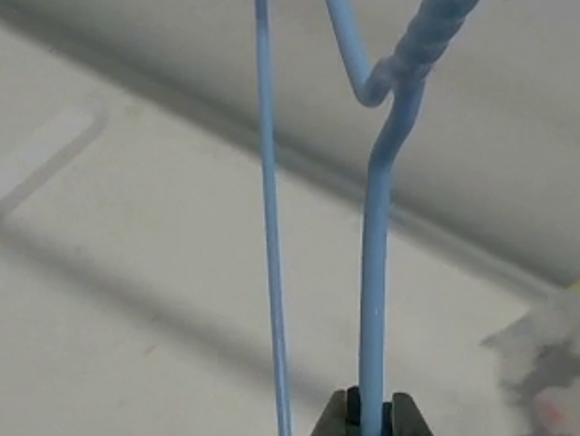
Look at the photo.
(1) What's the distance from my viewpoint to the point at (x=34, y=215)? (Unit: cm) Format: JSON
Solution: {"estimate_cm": 63.6}
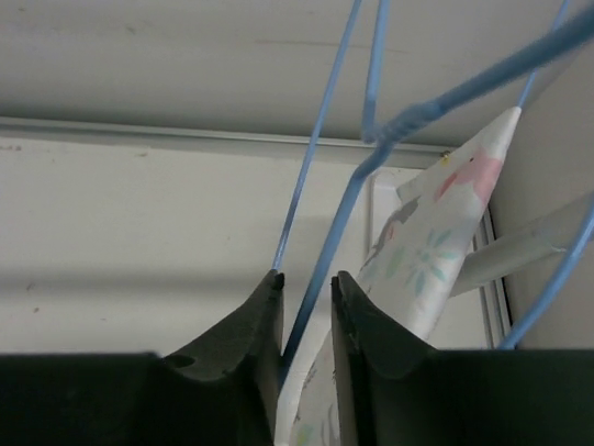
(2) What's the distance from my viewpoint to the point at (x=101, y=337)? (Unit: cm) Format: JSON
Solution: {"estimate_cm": 47.8}
